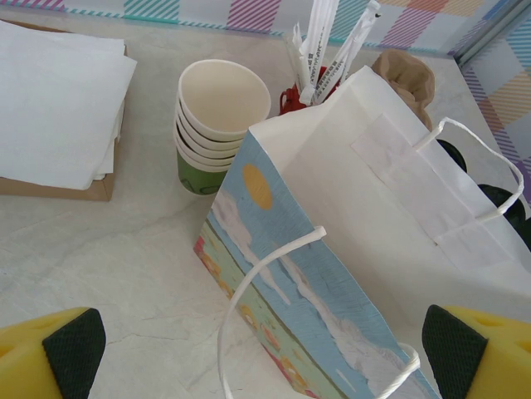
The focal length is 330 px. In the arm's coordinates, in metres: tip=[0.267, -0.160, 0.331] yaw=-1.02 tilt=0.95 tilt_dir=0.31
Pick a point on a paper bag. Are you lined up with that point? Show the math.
Paper bag: at (330, 165)
Spot straight below the gripper: (173, 352)
Offset right in the picture ~ 0.108 m
Offset up in the picture ~ 0.149 m
Picture right, in the arm's axes = (cos(yaw), sin(yaw)) = (cos(-1.02), sin(-1.02)) = (0.523, -0.852)
Picture up, in the arm's axes = (-sin(yaw), cos(yaw)) = (0.852, 0.523)
Move = offset right * picture right + offset up * picture up = 0.108 * (0.523, -0.852) + 0.149 * (0.852, 0.523) = (0.183, -0.014) m
Goal = tip + move = (0.267, -0.160) + (0.183, -0.014) = (0.450, -0.174) m
Length of the move = sqrt(0.183**2 + (-0.014)**2) = 0.184 m
Lined up (within 0.02 m)? 0.184 >= 0.02, so no
